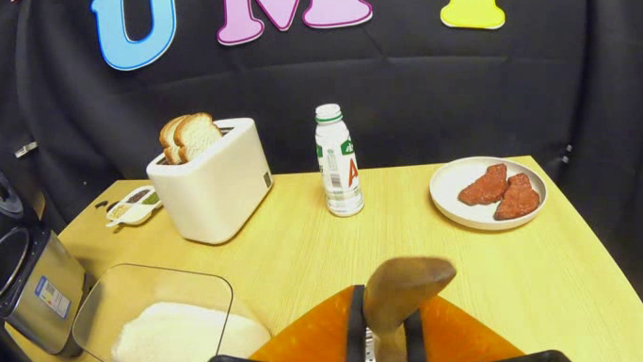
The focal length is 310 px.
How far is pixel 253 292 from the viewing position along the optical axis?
393 mm

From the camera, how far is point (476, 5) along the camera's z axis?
512mm

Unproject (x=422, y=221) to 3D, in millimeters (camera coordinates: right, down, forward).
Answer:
(159, 75, 462)

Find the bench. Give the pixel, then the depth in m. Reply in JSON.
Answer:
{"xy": [550, 288], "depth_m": 0.268}

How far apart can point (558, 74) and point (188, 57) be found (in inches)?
38.02

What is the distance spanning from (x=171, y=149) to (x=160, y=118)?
36.3cm

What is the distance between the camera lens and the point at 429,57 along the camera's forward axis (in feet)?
1.97

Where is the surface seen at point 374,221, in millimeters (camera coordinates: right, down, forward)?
(85, 76, 491)

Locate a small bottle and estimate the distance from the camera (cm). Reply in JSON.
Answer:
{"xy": [338, 161], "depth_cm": 46.4}

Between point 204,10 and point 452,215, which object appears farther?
point 204,10

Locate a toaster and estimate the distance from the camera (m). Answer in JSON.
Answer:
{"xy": [213, 185], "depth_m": 0.465}

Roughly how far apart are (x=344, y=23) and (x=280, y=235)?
509mm

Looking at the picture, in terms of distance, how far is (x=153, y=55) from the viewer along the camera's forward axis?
639mm

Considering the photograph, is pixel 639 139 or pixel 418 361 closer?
pixel 418 361

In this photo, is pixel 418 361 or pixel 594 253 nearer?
pixel 418 361

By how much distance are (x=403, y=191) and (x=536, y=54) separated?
0.53 m

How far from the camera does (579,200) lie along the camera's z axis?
2.170ft

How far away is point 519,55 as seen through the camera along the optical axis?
0.56 metres

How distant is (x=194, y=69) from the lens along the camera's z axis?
65.8 cm

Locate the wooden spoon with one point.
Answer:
(394, 298)

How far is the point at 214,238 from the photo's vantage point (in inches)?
19.49
